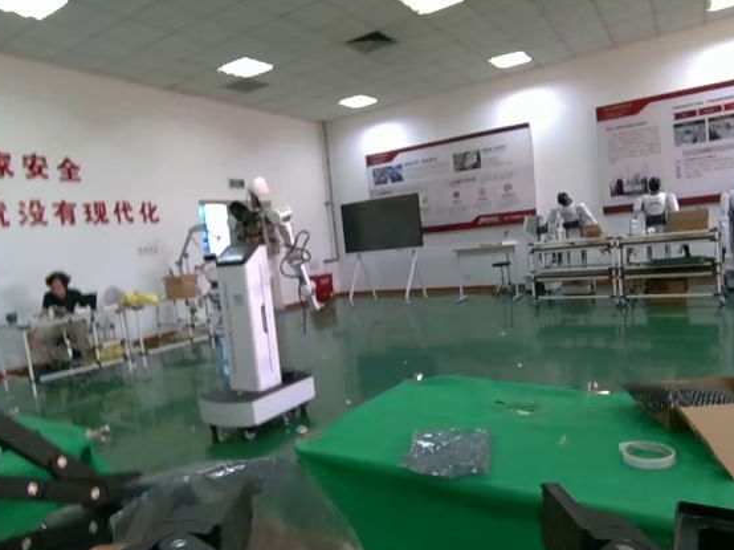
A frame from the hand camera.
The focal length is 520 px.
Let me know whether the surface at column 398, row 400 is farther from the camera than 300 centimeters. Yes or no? no
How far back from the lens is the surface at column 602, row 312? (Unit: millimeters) around 5605 millimeters
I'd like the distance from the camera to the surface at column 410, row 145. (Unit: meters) around 8.141 meters
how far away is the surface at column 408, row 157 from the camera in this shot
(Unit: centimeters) around 819.0 centimeters
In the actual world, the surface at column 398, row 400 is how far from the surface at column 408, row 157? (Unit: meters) around 7.114 meters
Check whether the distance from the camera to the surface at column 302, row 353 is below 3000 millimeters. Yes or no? no
